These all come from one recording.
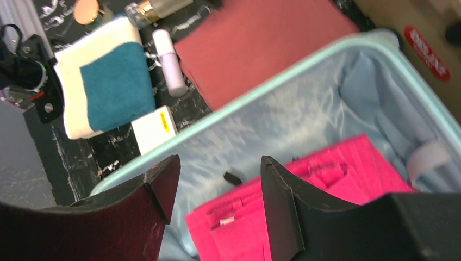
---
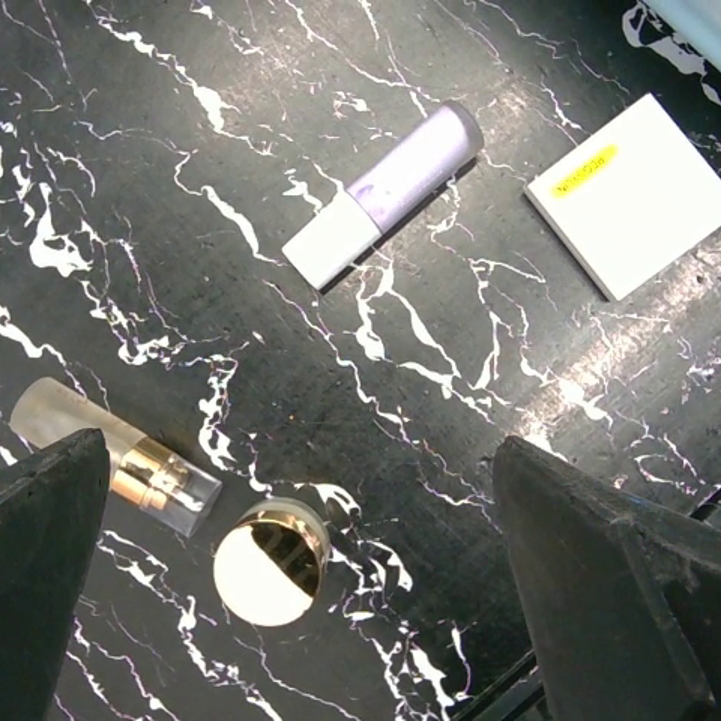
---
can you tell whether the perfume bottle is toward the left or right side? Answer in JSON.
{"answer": "left"}
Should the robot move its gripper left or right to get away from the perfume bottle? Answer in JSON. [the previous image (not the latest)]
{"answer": "right"}
